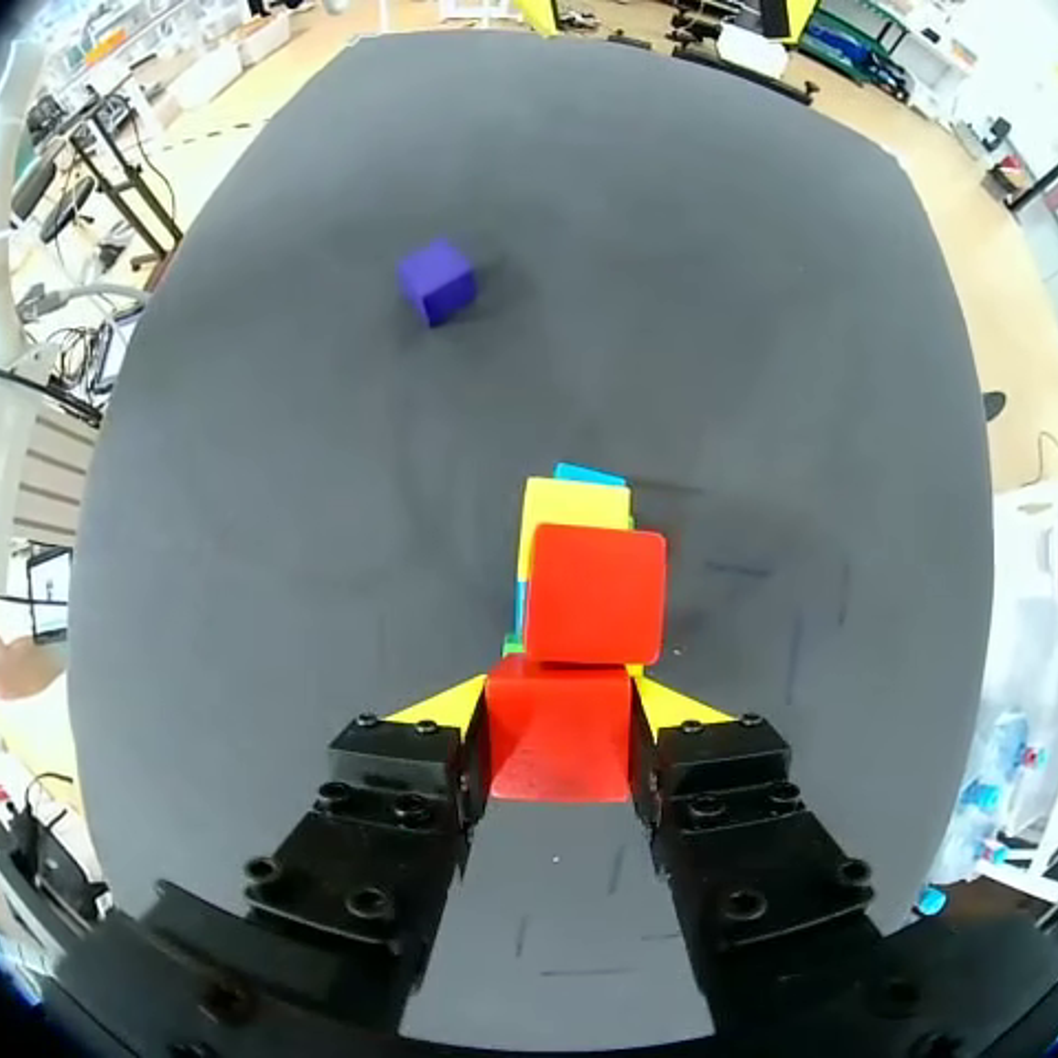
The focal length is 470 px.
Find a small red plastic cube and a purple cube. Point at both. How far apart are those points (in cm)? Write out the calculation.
Small red plastic cube: at (598, 578), depth: about 9.9 cm
Purple cube: at (437, 274), depth: about 20.0 cm
Difference in the image plane: about 15.0 cm
Depth difference = 20.0 - 9.9 = 10.1 cm
Distance = sqrt(difference in the image plane^2 + depth difference^2) = sqrt(15.0^2 + 10.1^2) = 18.1 cm
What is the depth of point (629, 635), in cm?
9.7
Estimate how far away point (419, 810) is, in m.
0.062
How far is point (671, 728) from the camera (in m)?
0.079
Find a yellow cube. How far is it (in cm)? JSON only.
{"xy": [554, 501], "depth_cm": 13.2}
